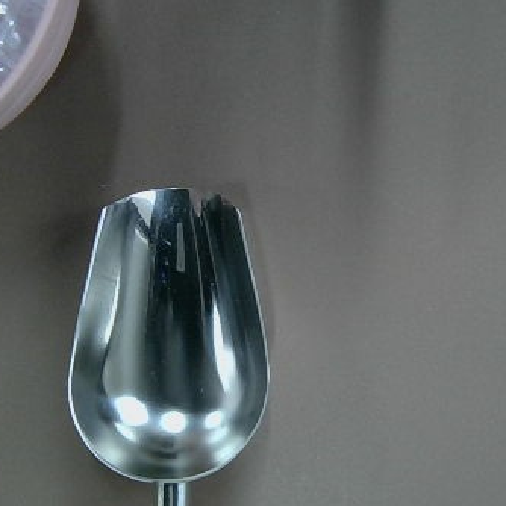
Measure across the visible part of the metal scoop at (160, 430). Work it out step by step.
Real span: about 8.3 cm
Edges: (73, 418), (245, 443)
Apparent span = sqrt((245 - 73)^2 + (443 - 418)^2) = 174 px
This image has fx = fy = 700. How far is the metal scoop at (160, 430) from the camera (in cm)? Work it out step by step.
Depth = focal length * real span / apparent span = 700 * 8.3 / 174 = 33.4 cm
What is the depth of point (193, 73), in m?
0.36
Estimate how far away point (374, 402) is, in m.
0.38
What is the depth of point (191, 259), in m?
0.35
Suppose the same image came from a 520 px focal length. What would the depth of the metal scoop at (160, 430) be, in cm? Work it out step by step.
Depth = focal length * real span / apparent span = 520 * 8.3 / 174 = 24.8 cm
